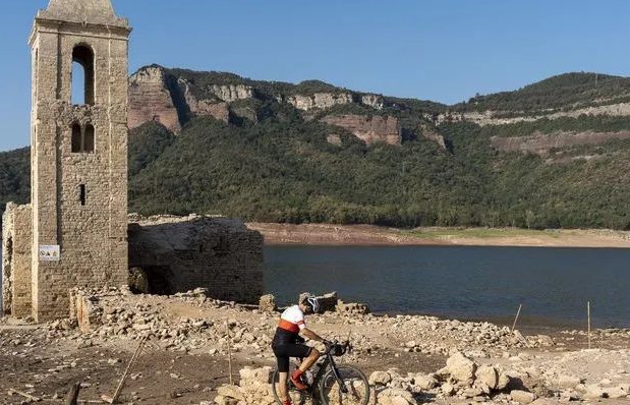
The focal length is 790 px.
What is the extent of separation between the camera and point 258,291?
92.8 ft

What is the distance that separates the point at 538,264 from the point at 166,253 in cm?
5046

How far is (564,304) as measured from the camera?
129 feet

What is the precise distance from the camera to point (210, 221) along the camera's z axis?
28.4 metres

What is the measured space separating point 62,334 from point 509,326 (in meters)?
16.8

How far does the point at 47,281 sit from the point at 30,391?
8.95m

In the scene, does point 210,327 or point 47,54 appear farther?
point 47,54

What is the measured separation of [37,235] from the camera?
22.5 meters

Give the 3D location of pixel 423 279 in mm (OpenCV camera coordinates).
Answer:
(7057, 4980, 50997)

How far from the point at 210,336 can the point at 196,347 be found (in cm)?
75

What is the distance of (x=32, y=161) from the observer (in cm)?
2363

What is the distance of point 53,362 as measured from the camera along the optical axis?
1700 centimetres

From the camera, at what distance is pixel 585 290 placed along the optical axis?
153ft

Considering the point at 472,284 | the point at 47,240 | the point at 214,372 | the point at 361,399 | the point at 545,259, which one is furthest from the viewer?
the point at 545,259

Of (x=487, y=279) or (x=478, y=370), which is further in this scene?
(x=487, y=279)

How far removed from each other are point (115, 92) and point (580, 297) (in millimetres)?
29150

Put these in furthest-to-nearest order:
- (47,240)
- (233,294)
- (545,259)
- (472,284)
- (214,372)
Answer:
(545,259), (472,284), (233,294), (47,240), (214,372)

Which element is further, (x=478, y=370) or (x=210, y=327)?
(x=210, y=327)

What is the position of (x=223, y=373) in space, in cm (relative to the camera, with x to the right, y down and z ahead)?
(-175, 328, 1515)

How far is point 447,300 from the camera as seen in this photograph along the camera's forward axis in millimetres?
39441

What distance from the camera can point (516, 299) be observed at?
40778 millimetres

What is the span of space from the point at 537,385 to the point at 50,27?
1708 cm

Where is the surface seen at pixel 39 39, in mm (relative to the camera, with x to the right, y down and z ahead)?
(-7837, -4644, 22660)
